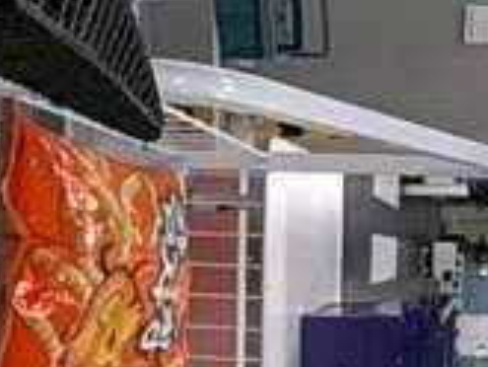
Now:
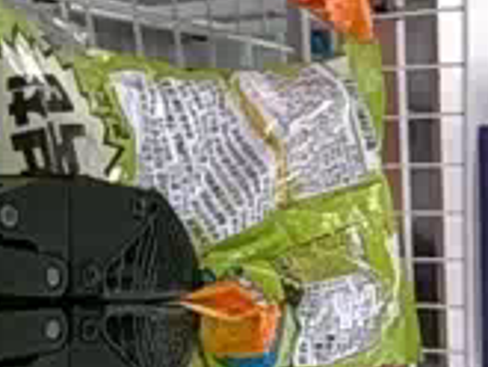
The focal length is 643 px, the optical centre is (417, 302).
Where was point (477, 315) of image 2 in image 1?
out of view
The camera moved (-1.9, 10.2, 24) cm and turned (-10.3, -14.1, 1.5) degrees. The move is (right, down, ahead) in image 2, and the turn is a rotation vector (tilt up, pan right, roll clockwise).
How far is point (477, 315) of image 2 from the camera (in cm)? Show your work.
Same point in image 1: out of view, so can't triangulate
Depth by eye ≈ 129.4 cm
